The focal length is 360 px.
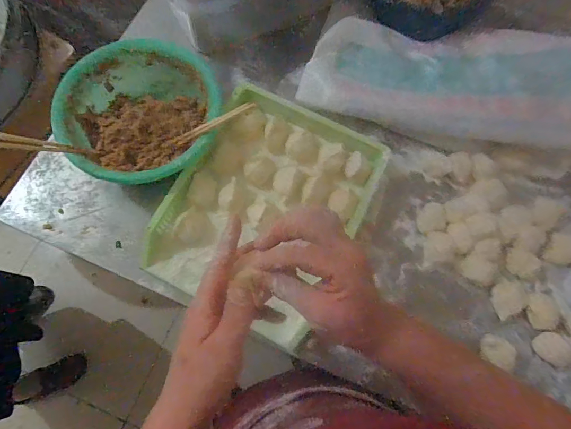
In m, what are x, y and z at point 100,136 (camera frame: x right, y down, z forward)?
(-0.291, -0.122, 0.539)

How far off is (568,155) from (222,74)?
24.27 inches

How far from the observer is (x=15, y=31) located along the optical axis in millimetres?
791

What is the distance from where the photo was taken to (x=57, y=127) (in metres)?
0.513

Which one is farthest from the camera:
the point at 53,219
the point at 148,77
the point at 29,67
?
the point at 29,67

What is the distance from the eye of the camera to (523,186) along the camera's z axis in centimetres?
63.3

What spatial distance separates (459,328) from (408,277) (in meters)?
0.099

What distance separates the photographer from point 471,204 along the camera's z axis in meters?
0.593

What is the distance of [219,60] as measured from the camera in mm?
649

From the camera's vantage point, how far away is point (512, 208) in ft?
2.005

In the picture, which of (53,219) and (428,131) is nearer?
(53,219)

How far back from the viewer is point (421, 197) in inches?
24.74

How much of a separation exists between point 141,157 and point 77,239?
16.1 cm

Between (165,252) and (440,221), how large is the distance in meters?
0.432

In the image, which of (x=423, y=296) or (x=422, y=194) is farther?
(x=422, y=194)

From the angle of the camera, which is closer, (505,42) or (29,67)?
(505,42)

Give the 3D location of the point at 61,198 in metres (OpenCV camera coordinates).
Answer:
(-0.363, -0.025, 0.550)

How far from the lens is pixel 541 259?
0.591 metres

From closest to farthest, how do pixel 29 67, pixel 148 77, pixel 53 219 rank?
pixel 53 219 < pixel 148 77 < pixel 29 67

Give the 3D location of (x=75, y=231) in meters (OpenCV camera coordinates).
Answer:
(-0.330, 0.027, 0.536)

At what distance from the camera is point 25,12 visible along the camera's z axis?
802mm

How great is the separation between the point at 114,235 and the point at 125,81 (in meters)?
0.270

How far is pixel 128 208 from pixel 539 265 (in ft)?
2.139
